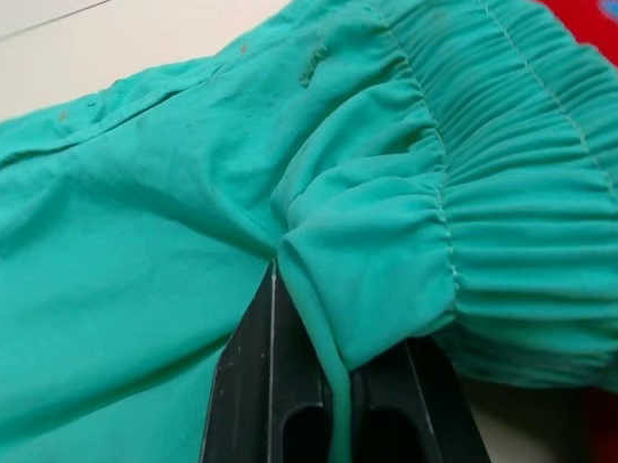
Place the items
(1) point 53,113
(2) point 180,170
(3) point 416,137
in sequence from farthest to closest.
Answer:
(1) point 53,113, (2) point 180,170, (3) point 416,137

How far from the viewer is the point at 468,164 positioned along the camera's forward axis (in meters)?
0.072

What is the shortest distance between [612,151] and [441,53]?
38 mm

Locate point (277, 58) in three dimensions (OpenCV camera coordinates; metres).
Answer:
(-0.009, -0.050, 0.127)

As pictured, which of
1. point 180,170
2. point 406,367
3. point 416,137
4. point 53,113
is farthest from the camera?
point 53,113

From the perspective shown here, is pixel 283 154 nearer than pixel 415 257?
No

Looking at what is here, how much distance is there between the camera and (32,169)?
17.6 centimetres

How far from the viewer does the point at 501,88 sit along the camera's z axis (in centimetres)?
7.7

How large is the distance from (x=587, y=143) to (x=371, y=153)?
38mm

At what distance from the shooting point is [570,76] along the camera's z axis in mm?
71

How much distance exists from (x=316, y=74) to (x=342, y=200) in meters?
0.056

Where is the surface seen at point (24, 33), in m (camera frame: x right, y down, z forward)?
(-0.224, -0.155, 0.332)

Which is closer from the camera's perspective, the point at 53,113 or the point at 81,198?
the point at 81,198

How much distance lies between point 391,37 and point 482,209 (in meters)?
0.053

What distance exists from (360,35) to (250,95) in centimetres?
3.9

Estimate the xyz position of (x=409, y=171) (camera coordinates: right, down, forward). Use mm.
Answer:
(18, -11, 79)

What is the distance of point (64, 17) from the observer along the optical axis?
323 millimetres

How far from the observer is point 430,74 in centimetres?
8.9

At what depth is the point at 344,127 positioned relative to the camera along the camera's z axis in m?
0.096

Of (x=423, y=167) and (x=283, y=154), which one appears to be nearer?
(x=423, y=167)

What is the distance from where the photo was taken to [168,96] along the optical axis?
0.543 ft

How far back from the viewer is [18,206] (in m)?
0.165
